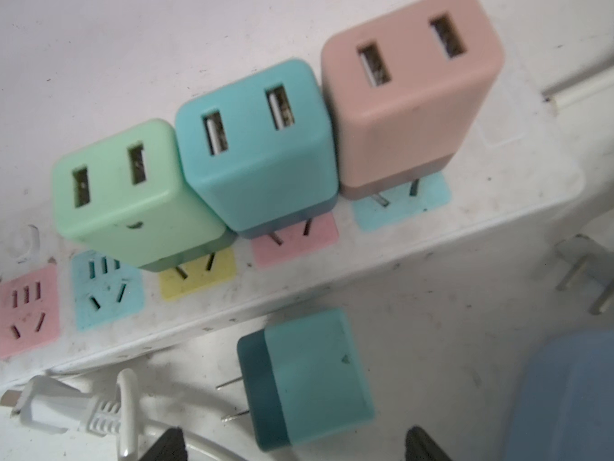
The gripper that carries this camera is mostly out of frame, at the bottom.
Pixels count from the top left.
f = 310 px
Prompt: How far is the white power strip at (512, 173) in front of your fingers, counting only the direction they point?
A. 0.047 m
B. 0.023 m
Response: A.

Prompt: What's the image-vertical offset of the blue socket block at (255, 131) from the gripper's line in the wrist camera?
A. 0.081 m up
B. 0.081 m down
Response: A.

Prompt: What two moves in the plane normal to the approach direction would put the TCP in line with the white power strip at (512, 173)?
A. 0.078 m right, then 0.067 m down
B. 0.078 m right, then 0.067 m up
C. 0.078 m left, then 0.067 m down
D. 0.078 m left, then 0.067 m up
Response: B.

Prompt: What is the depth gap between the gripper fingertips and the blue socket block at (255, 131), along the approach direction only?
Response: 0.023 m.

